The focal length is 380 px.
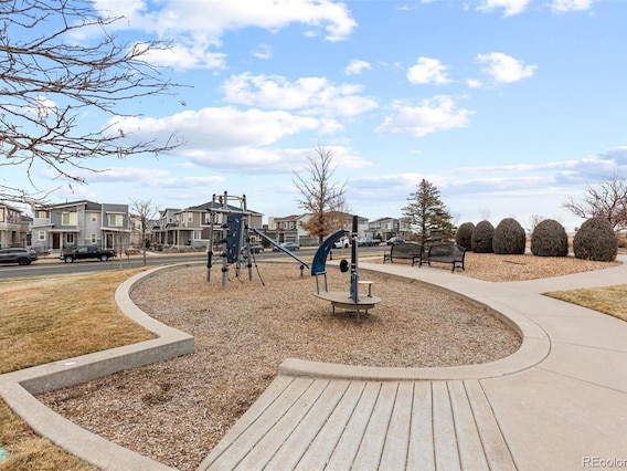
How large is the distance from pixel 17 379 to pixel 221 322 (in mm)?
3396

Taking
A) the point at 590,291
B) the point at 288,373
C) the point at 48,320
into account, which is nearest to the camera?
the point at 288,373

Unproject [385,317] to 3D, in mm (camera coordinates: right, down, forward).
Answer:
(1377, 1575, 7342)

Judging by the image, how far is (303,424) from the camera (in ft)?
10.2

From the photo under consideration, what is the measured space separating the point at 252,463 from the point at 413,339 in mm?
3853

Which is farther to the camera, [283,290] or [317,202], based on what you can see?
[317,202]

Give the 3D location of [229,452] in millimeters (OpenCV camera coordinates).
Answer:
(-613, 1571, 2737)

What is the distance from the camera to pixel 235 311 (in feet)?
25.3

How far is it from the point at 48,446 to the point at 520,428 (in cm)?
355

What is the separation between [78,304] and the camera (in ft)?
24.1

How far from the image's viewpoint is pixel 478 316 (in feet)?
24.4

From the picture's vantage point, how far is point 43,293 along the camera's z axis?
29.6ft

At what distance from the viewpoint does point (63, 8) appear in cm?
219

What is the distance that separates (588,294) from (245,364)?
7.99 meters

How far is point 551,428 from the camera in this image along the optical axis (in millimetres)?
3062

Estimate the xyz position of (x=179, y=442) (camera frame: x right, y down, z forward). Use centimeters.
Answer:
(-106, 164, 297)

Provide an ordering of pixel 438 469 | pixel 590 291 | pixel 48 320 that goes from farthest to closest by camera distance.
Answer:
pixel 590 291 > pixel 48 320 > pixel 438 469

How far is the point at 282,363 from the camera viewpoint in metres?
4.50

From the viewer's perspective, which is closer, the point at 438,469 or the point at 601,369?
the point at 438,469

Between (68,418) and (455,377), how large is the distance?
3.73 meters

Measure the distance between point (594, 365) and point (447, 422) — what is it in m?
2.57

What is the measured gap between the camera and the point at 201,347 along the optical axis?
5372 mm

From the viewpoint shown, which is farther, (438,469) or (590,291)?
(590,291)
